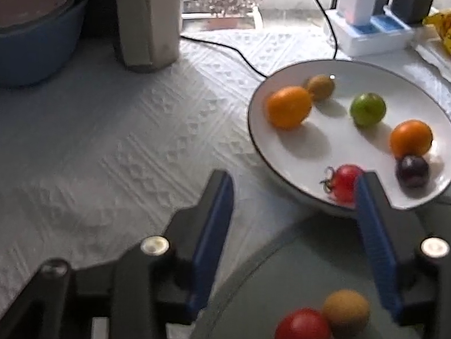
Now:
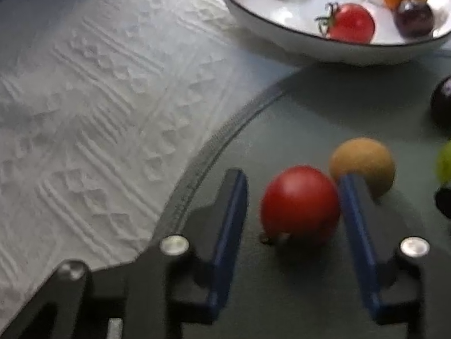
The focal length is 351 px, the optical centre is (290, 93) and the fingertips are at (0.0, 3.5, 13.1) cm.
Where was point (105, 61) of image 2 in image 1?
[149, 184]
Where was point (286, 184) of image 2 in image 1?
[294, 321]
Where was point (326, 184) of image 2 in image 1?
[322, 324]
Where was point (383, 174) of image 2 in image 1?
[360, 321]
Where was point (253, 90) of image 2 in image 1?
[273, 230]
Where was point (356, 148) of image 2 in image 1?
[342, 300]
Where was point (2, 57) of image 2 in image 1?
[53, 155]
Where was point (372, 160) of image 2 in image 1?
[352, 312]
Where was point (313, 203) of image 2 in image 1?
[313, 338]
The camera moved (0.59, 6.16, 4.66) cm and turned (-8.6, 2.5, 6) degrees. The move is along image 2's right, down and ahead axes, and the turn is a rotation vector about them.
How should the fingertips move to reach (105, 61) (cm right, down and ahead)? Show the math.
Same point in image 1: (149, 184)
Lens distortion: too large to triangulate
Depth ~ 19.4 cm
Right of the camera ~ -11.4 cm
Down from the camera ~ -1.9 cm
From the fingertips = (right, down, depth) - fingertips = (-11.4, -1.9, 19.4) - (0.0, 3.5, 13.1) = (-11.4, -5.4, 6.3) cm
Is that point where the fingertips would close? no
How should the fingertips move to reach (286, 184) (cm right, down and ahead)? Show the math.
Same point in image 1: (294, 321)
Lens distortion: too large to triangulate
Depth ~ 12.0 cm
Right of the camera = (x - centre x) * depth / focal length = (286 - 290) * 12.0 / 351 = -0.1 cm
Down from the camera = (y - centre y) * depth / focal length = (184 - 93) * 12.0 / 351 = 3.1 cm
From the fingertips = (right, down, depth) - fingertips = (-0.1, 3.1, 12.0) - (0.0, 3.5, 13.1) = (-0.1, -0.4, -1.1) cm
Is that point where the fingertips would close? yes
